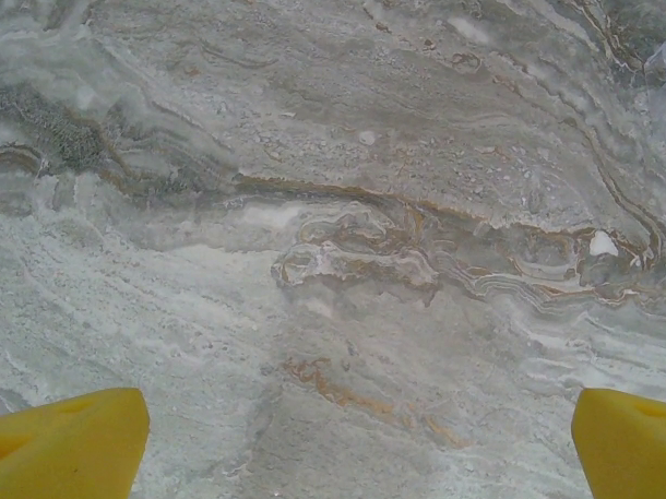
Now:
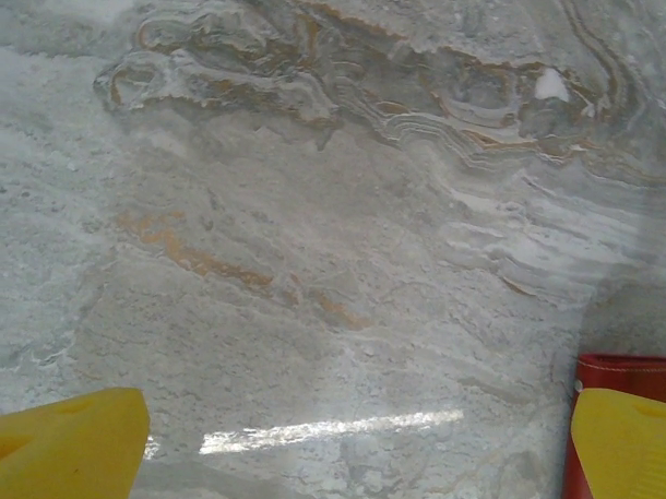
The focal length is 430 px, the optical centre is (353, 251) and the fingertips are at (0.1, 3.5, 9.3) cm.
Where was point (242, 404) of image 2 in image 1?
out of view
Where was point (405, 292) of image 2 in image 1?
[496, 416]
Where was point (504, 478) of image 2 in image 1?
out of view
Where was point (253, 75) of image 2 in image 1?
[378, 255]
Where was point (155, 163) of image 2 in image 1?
[310, 322]
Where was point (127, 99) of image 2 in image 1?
[292, 278]
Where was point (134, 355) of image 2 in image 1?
[293, 469]
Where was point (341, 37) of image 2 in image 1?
[438, 223]
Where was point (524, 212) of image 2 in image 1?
[590, 347]
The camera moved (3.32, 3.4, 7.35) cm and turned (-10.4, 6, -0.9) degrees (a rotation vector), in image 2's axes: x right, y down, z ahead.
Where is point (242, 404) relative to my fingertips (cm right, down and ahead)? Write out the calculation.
Same point in image 1: out of view, so can't triangulate
Estimated depth ≈ 20.1 cm
Right of the camera = (x - centre x) × depth / focal length = (242 - 353) × 20.1 / 430 = -5.2 cm
Down from the camera = (y - centre y) × depth / focal length = (404 - 251) × 20.1 / 430 = 7.2 cm
Offset = (right, down, depth) - fingertips = (-5.2, 7.2, 20.1) - (0.1, 3.5, 9.3) = (-5.3, 3.7, 10.8) cm
Is that point where the fingertips would close? no
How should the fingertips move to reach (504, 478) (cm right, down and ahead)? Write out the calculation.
Same point in image 1: out of view, so can't triangulate
Estimated depth ≈ 23.7 cm
Right of the camera ≈ 8.4 cm
Down from the camera ≈ 12.7 cm
Offset = (right, down, depth) - fingertips = (8.4, 12.7, 23.7) - (0.1, 3.5, 9.3) = (8.3, 9.2, 14.4) cm
Is that point where the fingertips would close? no
